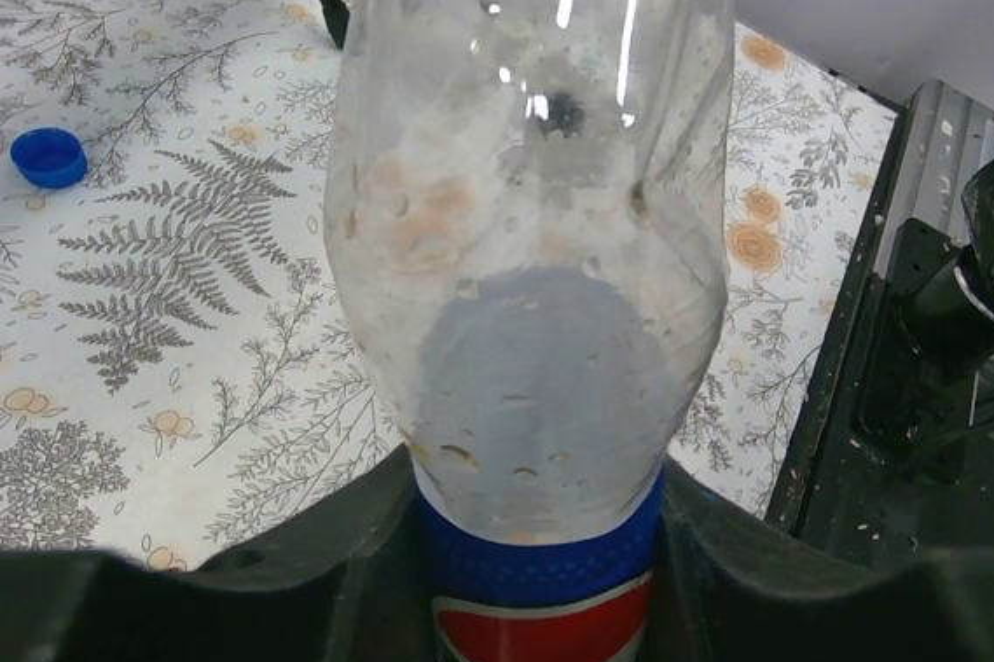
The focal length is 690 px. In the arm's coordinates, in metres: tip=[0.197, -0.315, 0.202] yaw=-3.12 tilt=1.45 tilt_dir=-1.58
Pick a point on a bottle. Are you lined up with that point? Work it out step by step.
Bottle: at (526, 177)
Where the gripper would land if lowered straight down: (434, 610)
Gap right in the image ≈ -0.024 m (measured in the arm's xy plane; from this camera angle, the point appears right of the landing spot)
Gap up in the image ≈ -0.018 m (measured in the arm's xy plane; from this camera angle, the point appears above the landing spot)
Image right, in the arm's axes = (cos(yaw), sin(yaw)) = (cos(-3.12), sin(-3.12)) = (-1.000, -0.022)
Image up, in the arm's axes = (-sin(yaw), cos(yaw)) = (0.022, -1.000)
Move = gap right * image right + gap up * image up = -0.024 * (-1.000, -0.022) + (-0.018) * (0.022, -1.000) = (0.024, 0.019) m
Goal = tip + move = (0.197, -0.315) + (0.024, 0.019) = (0.221, -0.296) m
Length of the move = sqrt(0.024^2 + 0.019^2) = 0.031 m
Lined up (within 0.02 m)? 0.031 >= 0.02, so no
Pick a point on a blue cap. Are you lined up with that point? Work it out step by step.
Blue cap: at (48, 156)
Where the gripper would land if lowered straight down: (434, 610)
Gap right in the image ≈ -0.217 m
Gap up in the image ≈ 0.203 m
Image right, in the arm's axes = (cos(yaw), sin(yaw)) = (cos(-3.12), sin(-3.12)) = (-1.000, -0.022)
Image up, in the arm's axes = (-sin(yaw), cos(yaw)) = (0.022, -1.000)
Move = gap right * image right + gap up * image up = -0.217 * (-1.000, -0.022) + 0.203 * (0.022, -1.000) = (0.221, -0.198) m
Goal = tip + move = (0.197, -0.315) + (0.221, -0.198) = (0.418, -0.513) m
Length of the move = sqrt(0.221^2 + (-0.198)^2) = 0.297 m
Lined up (within 0.02 m)? 0.297 >= 0.02, so no
